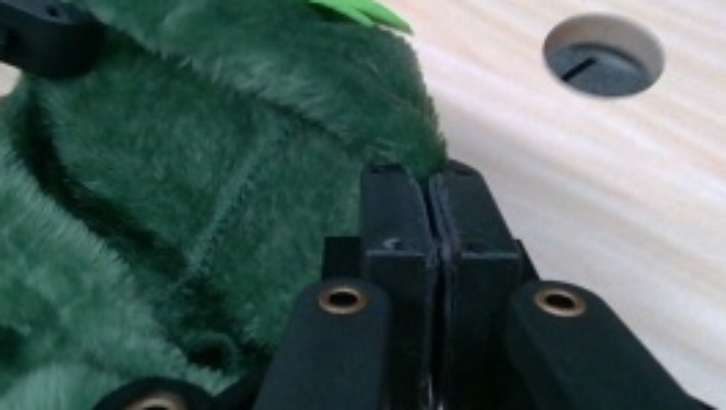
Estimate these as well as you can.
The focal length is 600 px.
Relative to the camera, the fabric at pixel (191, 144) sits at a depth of 5.8 inches.
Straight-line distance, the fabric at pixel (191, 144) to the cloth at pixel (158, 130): 0.4 inches.
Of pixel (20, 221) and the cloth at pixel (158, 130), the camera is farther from the cloth at pixel (158, 130).
